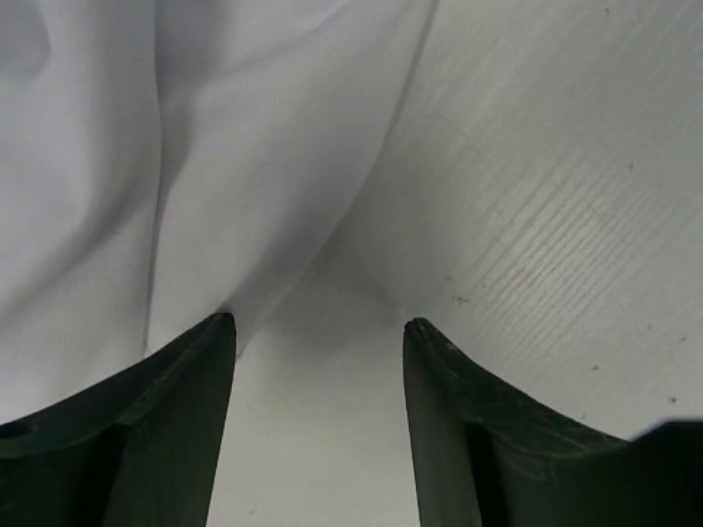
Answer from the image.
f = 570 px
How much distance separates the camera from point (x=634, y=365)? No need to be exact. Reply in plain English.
From the viewpoint of this photo, point (x=634, y=365) is 0.16 meters away.

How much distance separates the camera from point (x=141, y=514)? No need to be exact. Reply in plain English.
From the viewpoint of this photo, point (x=141, y=514) is 0.08 meters away.

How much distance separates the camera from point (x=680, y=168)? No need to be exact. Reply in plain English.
From the viewpoint of this photo, point (x=680, y=168) is 0.13 meters away.

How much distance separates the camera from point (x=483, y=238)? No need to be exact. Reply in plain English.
From the viewpoint of this photo, point (x=483, y=238) is 0.14 meters away.

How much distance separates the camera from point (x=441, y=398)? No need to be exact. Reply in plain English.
From the viewpoint of this photo, point (x=441, y=398) is 0.09 meters away.

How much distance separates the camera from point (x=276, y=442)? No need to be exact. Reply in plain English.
From the viewpoint of this photo, point (x=276, y=442) is 0.18 meters away.

